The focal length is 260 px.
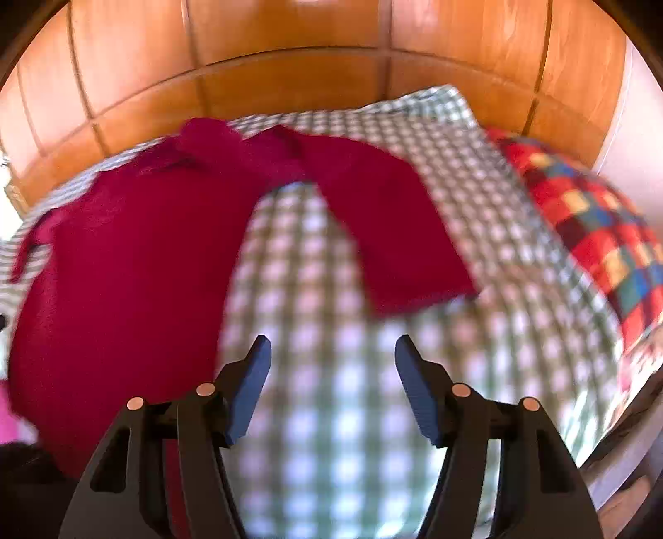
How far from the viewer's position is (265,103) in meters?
0.426

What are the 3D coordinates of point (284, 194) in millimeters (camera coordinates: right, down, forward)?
(-53, -101, 288)

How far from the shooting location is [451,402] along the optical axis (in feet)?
0.232

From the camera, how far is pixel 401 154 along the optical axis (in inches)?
13.65

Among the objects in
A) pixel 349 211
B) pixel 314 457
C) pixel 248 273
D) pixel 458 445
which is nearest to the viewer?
pixel 458 445

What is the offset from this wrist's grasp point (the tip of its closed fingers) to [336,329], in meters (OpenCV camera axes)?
(0.004, 0.001, 0.063)

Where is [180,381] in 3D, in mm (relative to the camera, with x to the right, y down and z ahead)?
(-116, 78, 163)

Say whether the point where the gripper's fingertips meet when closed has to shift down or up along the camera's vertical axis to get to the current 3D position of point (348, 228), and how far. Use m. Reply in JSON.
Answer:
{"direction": "up", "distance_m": 0.088}

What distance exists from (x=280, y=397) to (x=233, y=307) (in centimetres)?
8.4

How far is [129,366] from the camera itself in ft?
0.538

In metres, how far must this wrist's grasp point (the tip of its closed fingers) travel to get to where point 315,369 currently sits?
0.054

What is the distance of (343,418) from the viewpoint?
15.4 centimetres

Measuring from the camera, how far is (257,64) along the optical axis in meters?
0.351

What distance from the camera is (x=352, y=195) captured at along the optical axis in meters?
0.279

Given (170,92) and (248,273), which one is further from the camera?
(170,92)

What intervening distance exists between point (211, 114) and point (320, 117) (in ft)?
0.795

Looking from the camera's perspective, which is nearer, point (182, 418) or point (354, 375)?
point (182, 418)

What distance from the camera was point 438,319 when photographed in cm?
19.7

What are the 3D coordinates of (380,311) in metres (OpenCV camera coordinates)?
(0.041, 0.025, 0.201)

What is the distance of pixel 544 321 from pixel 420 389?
8.52 inches

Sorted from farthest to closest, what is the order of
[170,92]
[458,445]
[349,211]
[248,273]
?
1. [170,92]
2. [349,211]
3. [248,273]
4. [458,445]

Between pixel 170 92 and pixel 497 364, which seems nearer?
pixel 497 364

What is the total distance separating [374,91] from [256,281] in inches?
17.82

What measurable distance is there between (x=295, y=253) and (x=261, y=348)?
13.9cm

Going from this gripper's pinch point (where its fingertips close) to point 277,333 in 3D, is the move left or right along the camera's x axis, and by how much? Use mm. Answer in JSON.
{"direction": "left", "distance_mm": 41}

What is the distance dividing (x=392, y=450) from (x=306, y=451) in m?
0.057

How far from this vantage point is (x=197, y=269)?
22.2 cm
